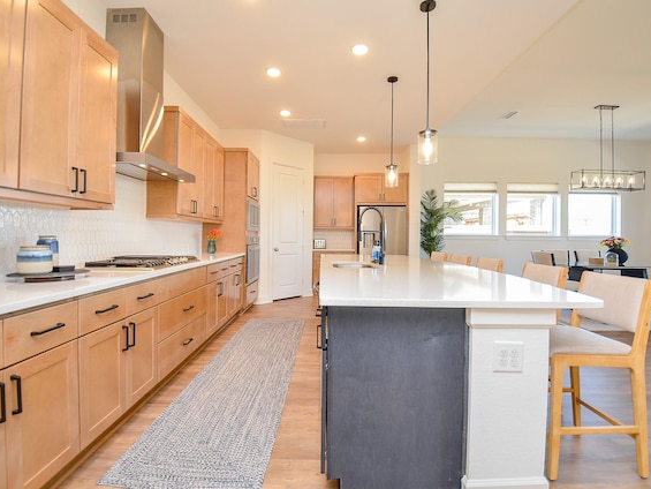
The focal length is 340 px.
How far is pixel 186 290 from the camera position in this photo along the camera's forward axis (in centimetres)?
268

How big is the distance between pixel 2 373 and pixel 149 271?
3.48 ft

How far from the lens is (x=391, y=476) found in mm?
1357

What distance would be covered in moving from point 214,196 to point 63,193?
2.59m

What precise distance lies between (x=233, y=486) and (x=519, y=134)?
25.4 feet

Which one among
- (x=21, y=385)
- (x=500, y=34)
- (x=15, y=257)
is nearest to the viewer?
(x=21, y=385)

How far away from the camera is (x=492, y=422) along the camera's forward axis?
4.35 feet

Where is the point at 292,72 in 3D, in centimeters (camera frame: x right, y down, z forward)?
(-37, -188, 370)

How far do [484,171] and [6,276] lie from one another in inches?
303

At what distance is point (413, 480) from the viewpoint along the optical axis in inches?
53.5

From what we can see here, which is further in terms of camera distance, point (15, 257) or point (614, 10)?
point (614, 10)

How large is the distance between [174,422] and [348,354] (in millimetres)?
1277

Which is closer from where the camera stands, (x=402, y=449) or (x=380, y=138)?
(x=402, y=449)

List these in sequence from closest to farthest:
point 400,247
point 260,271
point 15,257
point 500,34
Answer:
point 15,257 < point 500,34 < point 260,271 < point 400,247

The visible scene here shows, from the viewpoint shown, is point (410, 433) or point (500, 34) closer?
point (410, 433)

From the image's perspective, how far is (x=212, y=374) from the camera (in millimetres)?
2639

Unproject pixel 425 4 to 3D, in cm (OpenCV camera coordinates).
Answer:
(75, -180, 255)

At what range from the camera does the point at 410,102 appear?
454cm

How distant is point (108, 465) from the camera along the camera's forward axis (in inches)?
61.9

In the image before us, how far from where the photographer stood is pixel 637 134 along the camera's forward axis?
22.5 ft

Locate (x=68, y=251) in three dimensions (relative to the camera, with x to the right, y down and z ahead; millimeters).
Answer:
(-1693, 49, 2193)

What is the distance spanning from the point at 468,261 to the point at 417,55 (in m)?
2.07

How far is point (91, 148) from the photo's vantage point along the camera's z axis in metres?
1.94
